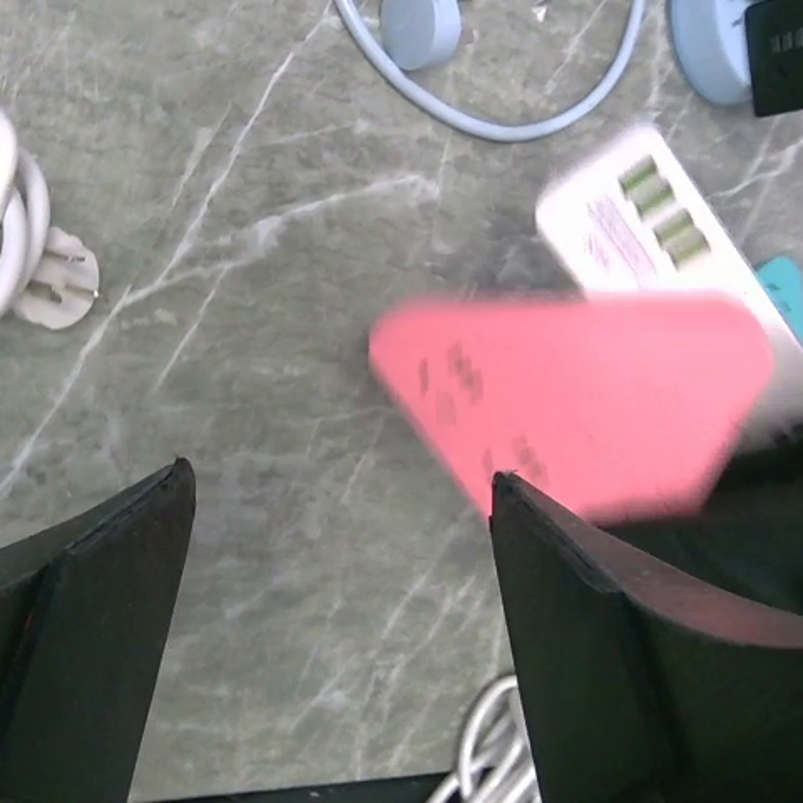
<question>Which direction in the picture, right or left, would the white socket strip located at (646, 209) travel if it were pushed directly toward the gripper?</question>
<answer>left</answer>
<question>If the plug located at (59, 281) rolls and bumps the white socket strip located at (646, 209), does the white socket strip located at (646, 209) get pushed left or right as the camera sees it?</question>
<answer>right</answer>
